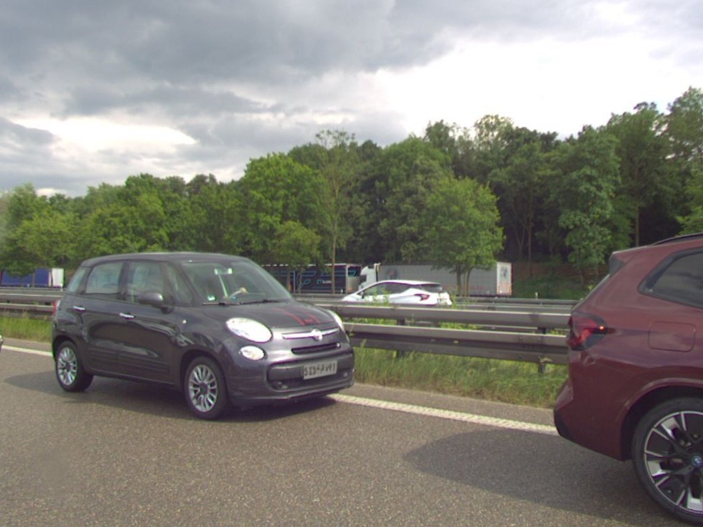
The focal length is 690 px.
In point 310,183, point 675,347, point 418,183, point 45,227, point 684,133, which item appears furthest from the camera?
point 45,227

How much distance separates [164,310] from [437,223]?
38.1 meters

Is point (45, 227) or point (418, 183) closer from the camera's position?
point (418, 183)

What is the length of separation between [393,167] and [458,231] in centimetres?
3547

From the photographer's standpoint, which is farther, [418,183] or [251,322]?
[418,183]

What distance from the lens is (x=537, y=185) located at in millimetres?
73365

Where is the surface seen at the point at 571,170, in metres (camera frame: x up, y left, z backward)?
(8.69, -21.12, -66.16)

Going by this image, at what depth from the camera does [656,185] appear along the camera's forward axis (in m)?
73.4

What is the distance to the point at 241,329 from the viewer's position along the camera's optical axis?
253 inches

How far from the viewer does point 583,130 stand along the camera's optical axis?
78482 millimetres

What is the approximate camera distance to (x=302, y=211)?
5729 cm

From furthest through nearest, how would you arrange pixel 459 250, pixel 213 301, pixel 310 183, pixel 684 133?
pixel 684 133, pixel 310 183, pixel 459 250, pixel 213 301

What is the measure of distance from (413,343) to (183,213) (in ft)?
181

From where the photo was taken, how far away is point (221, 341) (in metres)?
6.45

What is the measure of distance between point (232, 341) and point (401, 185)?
68.8 meters

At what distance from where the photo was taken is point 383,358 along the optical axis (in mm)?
8951

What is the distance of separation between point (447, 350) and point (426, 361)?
0.43m

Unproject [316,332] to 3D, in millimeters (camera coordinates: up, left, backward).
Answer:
(-652, 349, -6736)

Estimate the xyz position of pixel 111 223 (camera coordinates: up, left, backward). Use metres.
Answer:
(3.69, 23.05, -65.83)

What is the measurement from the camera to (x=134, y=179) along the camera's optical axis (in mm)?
70676

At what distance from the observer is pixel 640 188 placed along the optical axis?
70068 mm

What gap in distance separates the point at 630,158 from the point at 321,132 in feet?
117

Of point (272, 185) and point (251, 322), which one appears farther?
point (272, 185)
